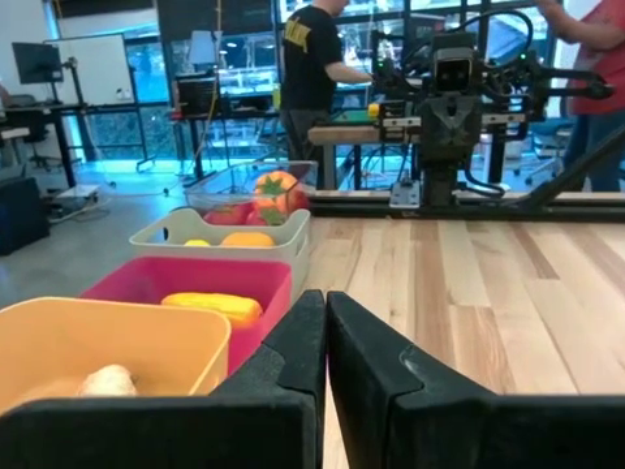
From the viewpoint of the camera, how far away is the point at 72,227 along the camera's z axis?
3560 mm

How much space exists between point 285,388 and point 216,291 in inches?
15.93

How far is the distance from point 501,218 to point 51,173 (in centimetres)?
508.3

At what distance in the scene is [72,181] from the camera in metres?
4.477

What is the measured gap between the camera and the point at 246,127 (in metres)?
4.146

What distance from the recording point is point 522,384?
0.347m

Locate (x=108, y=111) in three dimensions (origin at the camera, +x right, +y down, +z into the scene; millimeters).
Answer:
(-2226, -1342, 4459)

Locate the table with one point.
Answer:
[344,134]

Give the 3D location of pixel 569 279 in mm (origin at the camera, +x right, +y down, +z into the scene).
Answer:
(300, 53, 511)

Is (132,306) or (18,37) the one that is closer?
(132,306)

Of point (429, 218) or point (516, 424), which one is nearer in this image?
point (516, 424)

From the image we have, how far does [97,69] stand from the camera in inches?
170.49

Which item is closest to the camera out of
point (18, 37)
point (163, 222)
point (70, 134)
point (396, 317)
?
point (396, 317)

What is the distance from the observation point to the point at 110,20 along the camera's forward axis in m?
4.173

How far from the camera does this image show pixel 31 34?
13.558 ft

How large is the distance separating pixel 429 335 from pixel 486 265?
0.188 m

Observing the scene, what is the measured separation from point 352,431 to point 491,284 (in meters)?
0.474

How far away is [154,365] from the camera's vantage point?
1.093 feet
